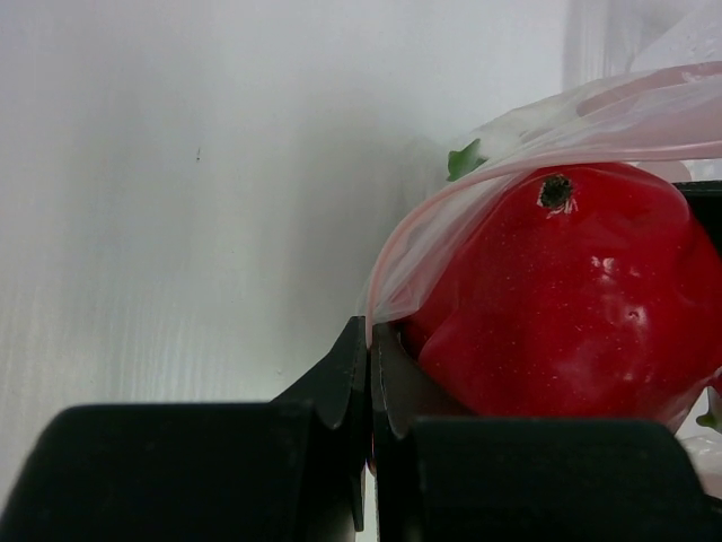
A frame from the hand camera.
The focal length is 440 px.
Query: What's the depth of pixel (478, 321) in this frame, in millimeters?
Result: 103 millimeters, roughly.
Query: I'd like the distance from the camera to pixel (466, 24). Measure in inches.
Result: It's roughly 11.7 inches from the lens.
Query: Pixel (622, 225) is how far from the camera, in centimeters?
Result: 9.4 centimeters.
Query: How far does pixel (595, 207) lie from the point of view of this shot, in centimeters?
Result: Close to 9.5 centimeters.
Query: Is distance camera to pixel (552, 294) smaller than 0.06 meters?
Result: No.
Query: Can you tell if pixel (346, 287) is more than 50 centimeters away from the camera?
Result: No.
